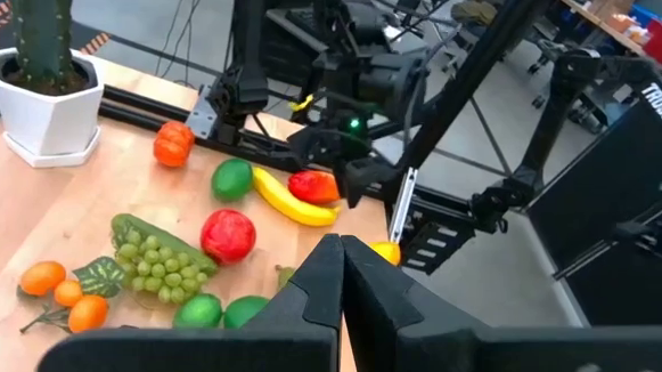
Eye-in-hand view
width across the vegetable at 173,140:
59 millimetres
the red fruit at 227,232 grasp width:
76 millimetres
distant one of the white pot, the vegetable at 173,140:
the vegetable
